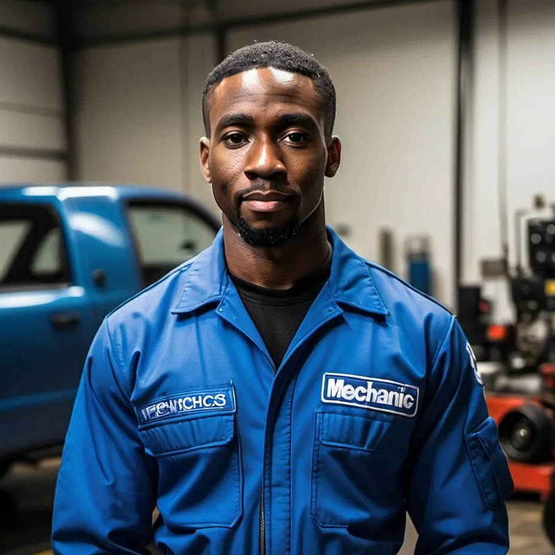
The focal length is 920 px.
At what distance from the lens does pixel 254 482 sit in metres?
1.70

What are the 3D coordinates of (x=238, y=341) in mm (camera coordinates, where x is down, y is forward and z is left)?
(121, 1764, 75)

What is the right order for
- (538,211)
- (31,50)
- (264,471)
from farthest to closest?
1. (31,50)
2. (538,211)
3. (264,471)

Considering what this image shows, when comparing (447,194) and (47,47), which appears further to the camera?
(47,47)

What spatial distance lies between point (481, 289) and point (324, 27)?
3548 millimetres

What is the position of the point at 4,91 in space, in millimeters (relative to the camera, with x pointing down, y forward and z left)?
(-2261, 11243, 3323)

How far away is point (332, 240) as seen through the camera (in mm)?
1949

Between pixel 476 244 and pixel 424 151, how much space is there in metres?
1.16

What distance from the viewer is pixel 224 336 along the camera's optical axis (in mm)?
1774

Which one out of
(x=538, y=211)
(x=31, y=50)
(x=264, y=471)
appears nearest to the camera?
(x=264, y=471)

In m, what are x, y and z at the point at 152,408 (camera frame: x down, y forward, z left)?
(0.25, 1.74, 0.24)

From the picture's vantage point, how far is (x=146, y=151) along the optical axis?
11.8m

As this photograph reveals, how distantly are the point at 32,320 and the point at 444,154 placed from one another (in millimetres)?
5795

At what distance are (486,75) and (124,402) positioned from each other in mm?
8407

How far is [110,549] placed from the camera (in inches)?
68.6

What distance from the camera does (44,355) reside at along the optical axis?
16.9 feet

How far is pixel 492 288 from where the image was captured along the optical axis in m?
9.44

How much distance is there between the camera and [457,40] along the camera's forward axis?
31.5 ft

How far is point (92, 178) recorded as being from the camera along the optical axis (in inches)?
484

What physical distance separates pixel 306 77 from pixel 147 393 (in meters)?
0.67

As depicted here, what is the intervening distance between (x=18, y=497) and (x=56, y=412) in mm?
1107

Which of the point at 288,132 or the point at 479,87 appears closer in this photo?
the point at 288,132
